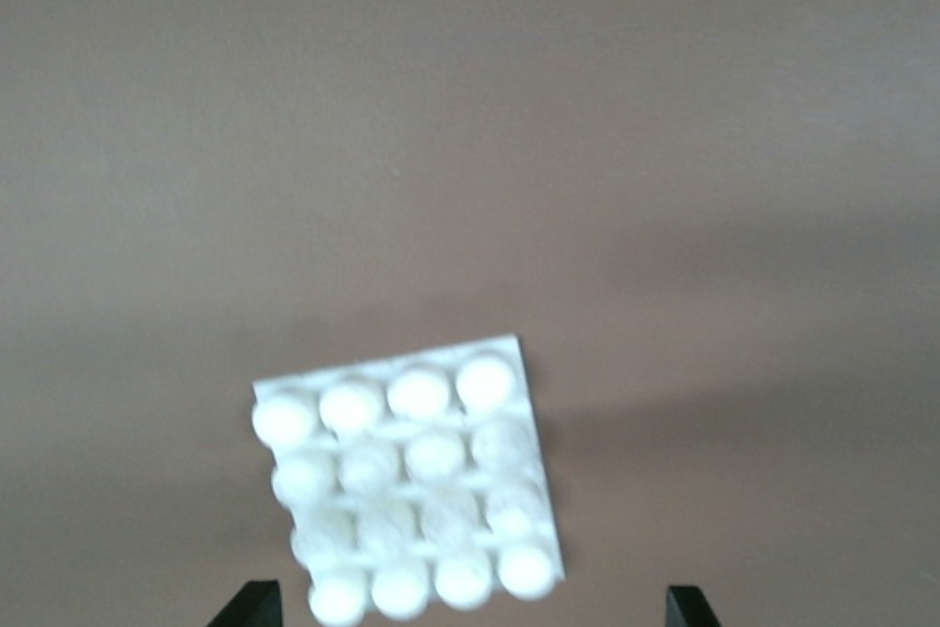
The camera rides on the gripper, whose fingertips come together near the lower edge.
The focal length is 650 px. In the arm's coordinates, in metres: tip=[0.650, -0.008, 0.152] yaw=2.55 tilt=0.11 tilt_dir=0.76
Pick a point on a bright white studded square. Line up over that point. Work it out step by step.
Bright white studded square: pixel (408, 477)
Going straight down, the gripper lands at: (503, 426)
Offset right in the image ≈ -0.048 m
Offset up in the image ≈ -0.031 m
Image right, in the arm's axes = (cos(yaw), sin(yaw)) = (cos(2.55), sin(2.55)) = (-0.830, 0.558)
Image up, in the arm's axes = (-sin(yaw), cos(yaw)) = (-0.558, -0.830)
Move = offset right × image right + offset up × image up = -0.048 × (-0.830, 0.558) + (-0.031) × (-0.558, -0.830) = (0.057, -0.001) m
New position = tip + move = (0.650, -0.008) + (0.057, -0.001) = (0.707, -0.009) m
Distance to move = √(0.057² + (-0.001)²) = 0.057 m
Lined up already (within 0.02 m)? 0.057 ≥ 0.02, so no
